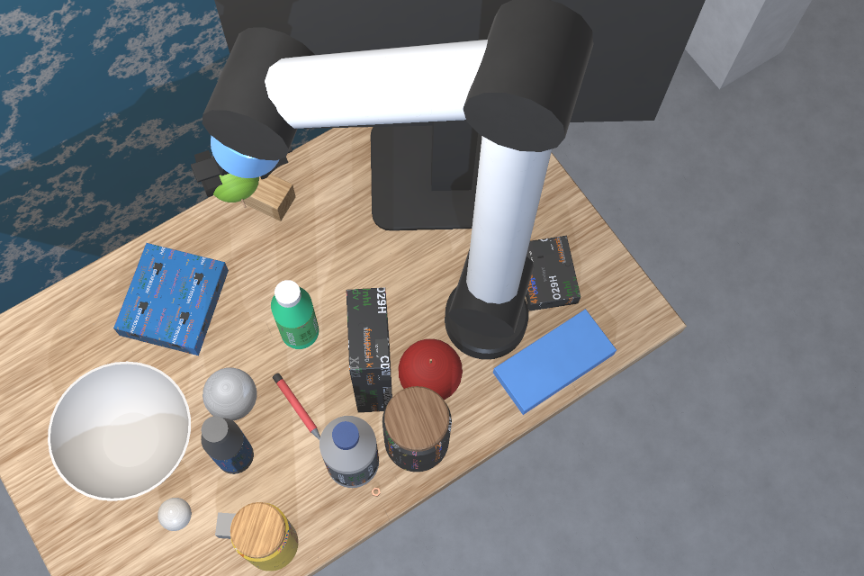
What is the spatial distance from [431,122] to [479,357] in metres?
0.307

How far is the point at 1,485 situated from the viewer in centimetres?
219.8

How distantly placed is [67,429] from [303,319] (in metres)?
0.324

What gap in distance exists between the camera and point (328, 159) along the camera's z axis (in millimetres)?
1476

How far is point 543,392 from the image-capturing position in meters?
1.339

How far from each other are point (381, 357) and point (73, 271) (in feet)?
3.322

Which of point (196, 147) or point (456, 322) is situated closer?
point (456, 322)

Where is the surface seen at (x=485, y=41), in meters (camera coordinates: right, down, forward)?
(0.042, -0.195, 0.837)

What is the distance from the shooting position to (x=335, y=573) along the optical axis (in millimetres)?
2146

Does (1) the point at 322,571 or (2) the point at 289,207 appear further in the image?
(1) the point at 322,571

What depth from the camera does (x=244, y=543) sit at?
1.163 m

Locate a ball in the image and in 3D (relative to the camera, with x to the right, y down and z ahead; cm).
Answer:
[229,393], at (-24.6, 12.9, 128.8)

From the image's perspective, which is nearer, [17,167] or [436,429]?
[436,429]

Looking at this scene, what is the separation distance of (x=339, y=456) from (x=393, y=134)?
0.495 meters

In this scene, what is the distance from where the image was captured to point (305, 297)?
4.197 feet

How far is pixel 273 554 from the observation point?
1.176m

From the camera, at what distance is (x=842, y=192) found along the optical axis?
246.9cm

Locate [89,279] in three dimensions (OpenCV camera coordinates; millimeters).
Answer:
(-456, -11, 1407)
